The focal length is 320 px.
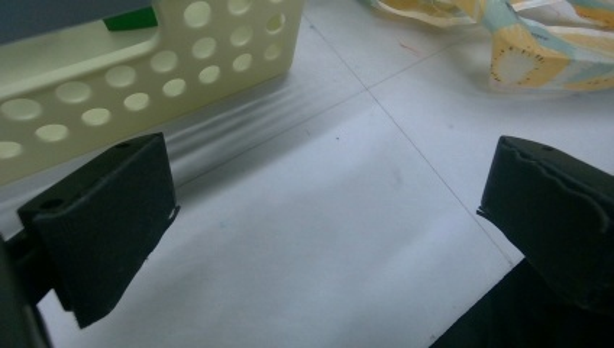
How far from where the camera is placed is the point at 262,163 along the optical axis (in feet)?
0.470

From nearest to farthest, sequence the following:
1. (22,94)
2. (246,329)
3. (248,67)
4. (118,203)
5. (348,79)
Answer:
(118,203) < (22,94) < (246,329) < (248,67) < (348,79)

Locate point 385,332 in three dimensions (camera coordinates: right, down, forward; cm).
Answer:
(3.1, 6.2, 12.2)

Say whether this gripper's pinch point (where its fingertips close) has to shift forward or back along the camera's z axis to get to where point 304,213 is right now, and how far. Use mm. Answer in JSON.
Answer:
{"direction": "forward", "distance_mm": 29}

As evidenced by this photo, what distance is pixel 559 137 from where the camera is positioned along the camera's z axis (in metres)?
0.173

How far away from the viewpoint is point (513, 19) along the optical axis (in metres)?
0.157

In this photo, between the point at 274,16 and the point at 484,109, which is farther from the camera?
the point at 484,109

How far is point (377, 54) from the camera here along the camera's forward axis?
0.585ft

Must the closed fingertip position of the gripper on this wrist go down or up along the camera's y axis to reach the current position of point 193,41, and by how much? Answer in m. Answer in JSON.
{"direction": "up", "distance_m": 0.043}

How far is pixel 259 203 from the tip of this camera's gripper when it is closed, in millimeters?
42

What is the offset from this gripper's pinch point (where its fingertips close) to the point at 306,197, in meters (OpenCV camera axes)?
(-0.005, 0.015, 0.032)

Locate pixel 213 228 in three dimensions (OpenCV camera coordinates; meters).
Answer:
(-0.039, 0.022, 0.129)

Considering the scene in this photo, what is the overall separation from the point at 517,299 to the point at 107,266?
0.487 ft

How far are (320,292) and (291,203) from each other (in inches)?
1.51

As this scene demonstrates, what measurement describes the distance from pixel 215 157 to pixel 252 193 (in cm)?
2.4

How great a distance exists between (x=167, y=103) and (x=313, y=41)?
0.088m

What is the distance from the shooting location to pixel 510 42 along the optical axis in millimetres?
156

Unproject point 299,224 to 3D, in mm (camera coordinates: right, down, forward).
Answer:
(-4, 21, 135)

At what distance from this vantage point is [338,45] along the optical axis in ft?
0.579

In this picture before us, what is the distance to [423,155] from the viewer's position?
0.156 metres

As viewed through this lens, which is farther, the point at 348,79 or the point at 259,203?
the point at 348,79

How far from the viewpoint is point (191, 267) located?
0.122 meters

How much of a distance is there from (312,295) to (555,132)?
0.161 metres

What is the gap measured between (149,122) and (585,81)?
233mm

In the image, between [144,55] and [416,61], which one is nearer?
[144,55]

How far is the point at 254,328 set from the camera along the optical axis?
0.117m

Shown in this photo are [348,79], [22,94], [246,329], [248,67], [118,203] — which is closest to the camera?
[118,203]
